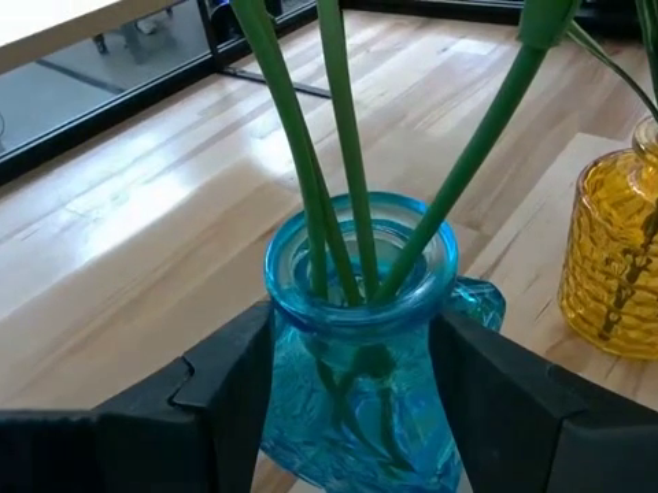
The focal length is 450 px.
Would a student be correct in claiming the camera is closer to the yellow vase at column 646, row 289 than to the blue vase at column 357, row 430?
no
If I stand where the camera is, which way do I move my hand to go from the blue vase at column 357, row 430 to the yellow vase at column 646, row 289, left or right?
right
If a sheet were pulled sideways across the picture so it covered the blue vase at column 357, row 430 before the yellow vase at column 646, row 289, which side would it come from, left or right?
left
